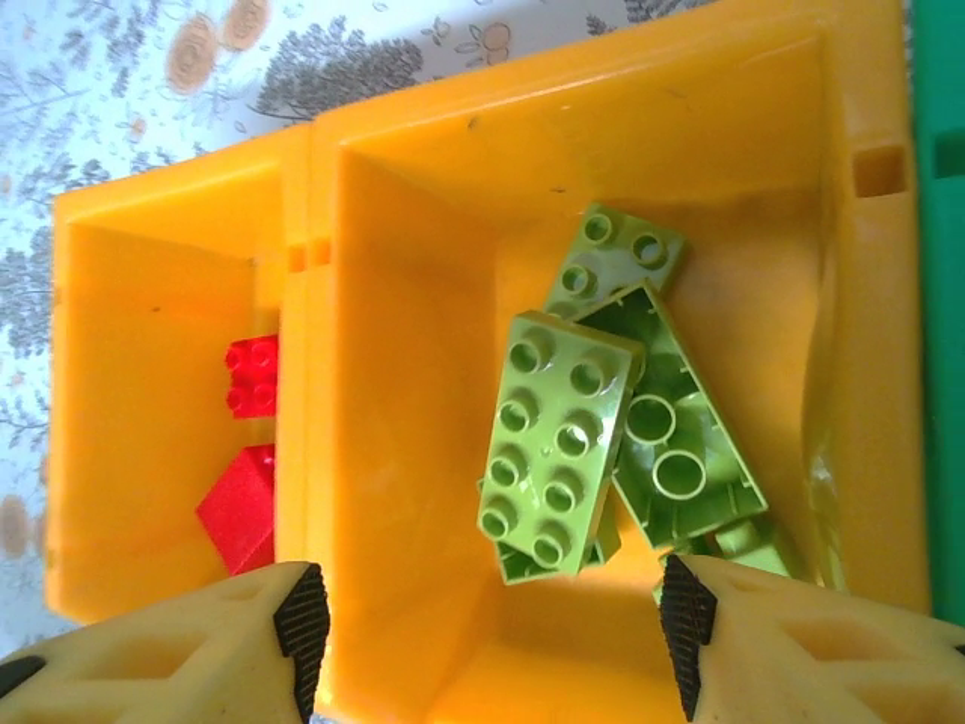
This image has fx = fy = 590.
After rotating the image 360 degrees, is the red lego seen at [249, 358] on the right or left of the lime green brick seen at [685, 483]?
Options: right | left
left
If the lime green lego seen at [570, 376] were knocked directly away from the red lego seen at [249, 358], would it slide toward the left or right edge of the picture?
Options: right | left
right
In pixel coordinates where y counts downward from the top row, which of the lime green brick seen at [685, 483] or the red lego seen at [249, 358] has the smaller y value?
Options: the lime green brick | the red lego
the red lego
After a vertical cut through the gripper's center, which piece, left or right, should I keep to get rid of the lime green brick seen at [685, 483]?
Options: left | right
left
